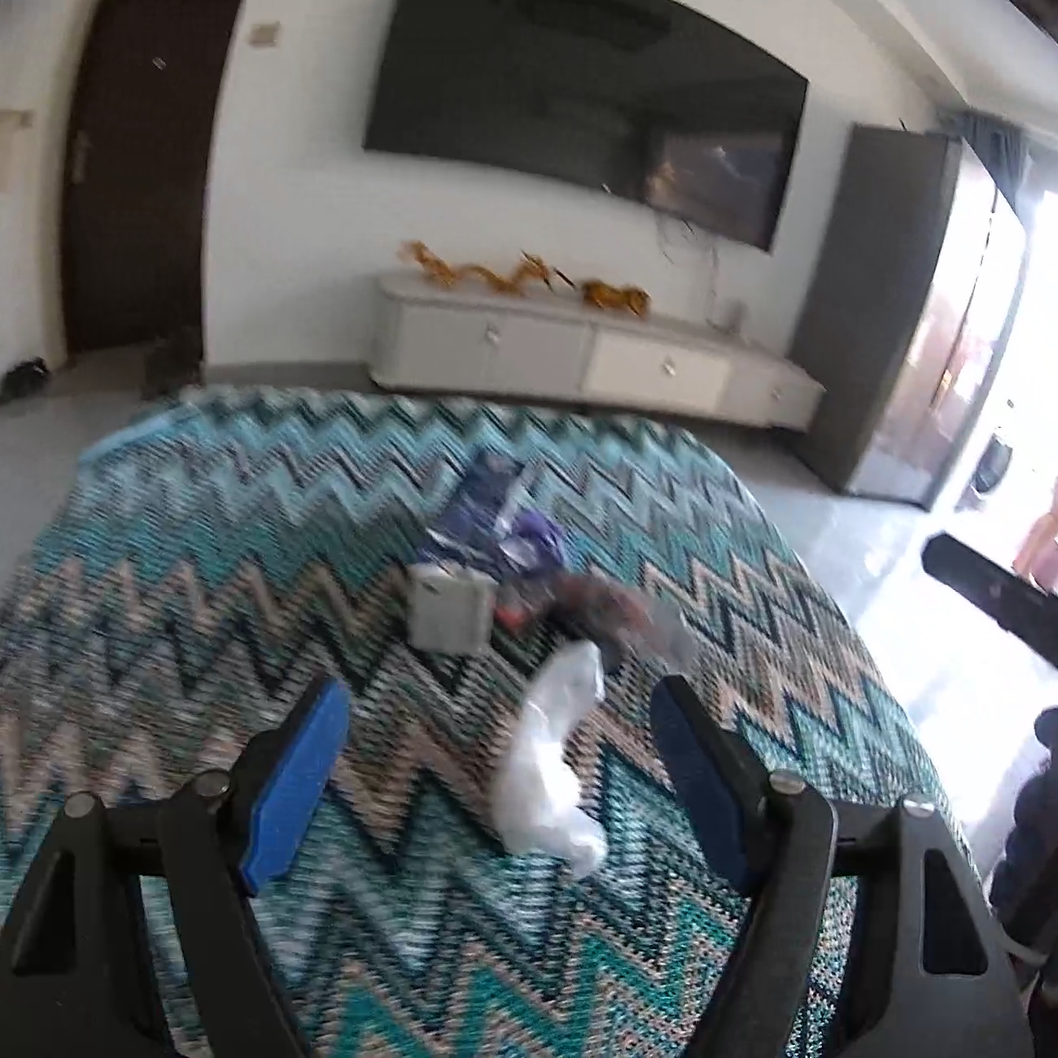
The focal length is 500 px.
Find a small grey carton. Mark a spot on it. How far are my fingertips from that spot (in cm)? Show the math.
Where the fingertips would meet: pixel (499, 679), depth ≈ 13.1 cm
Small grey carton: pixel (448, 611), depth ≈ 23.2 cm
Forward = object depth - fingertip depth = 23.2 - 13.1 = 10.1 cm
Right of the fingertips ≈ -2.4 cm
Down from the fingertips ≈ -0.6 cm
Straight-line distance = √(forward² + right² + down²) = √(10.1² + (-2.4)² + (-0.6)²) = 10.4 cm
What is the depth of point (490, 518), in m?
0.276
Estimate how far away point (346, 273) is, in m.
1.371
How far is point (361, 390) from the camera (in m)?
1.505
